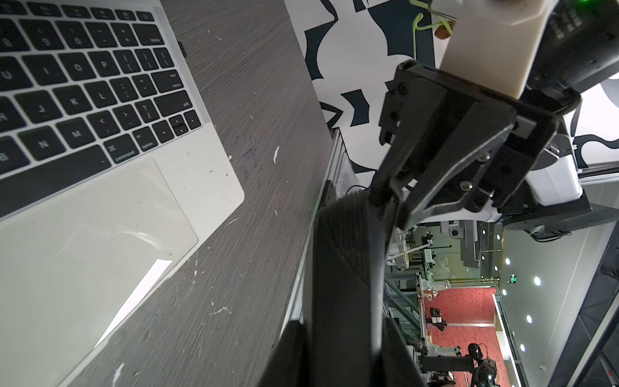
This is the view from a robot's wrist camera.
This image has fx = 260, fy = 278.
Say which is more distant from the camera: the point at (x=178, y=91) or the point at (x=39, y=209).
The point at (x=178, y=91)
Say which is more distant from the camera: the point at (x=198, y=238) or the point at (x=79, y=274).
The point at (x=198, y=238)
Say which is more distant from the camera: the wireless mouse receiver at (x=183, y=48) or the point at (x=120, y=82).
The wireless mouse receiver at (x=183, y=48)
